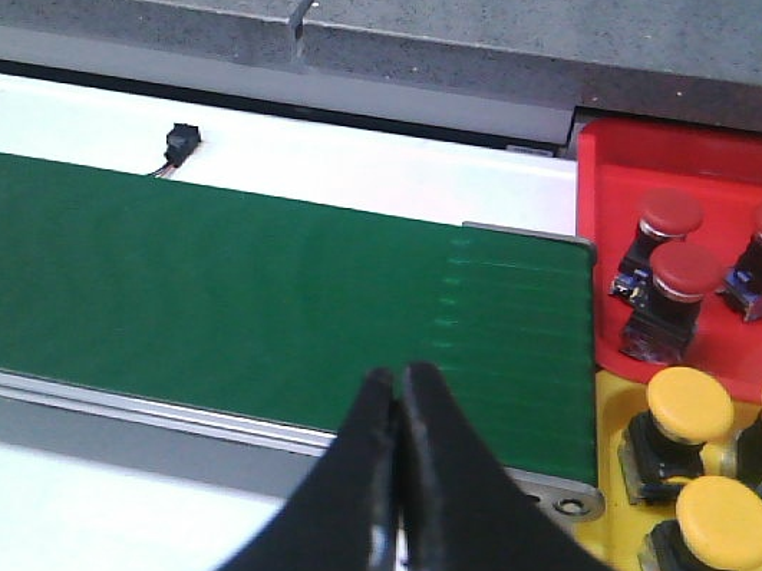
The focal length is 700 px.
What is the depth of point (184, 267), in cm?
38.5
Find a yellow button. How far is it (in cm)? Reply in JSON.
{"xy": [726, 524], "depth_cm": 28.4}
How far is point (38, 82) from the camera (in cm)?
64.1
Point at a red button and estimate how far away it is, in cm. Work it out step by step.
Pixel: (669, 210)
Endpoints: (640, 212), (702, 212)
Size in pixels = 702 - 640 = 62 px
Physical size: about 3.6 cm
Distance = focal length * physical size / size in pixels = 700 * 3.6 / 62 = 40.6 cm
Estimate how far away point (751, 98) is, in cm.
50.6
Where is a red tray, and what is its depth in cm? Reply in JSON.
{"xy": [731, 170], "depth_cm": 55.7}
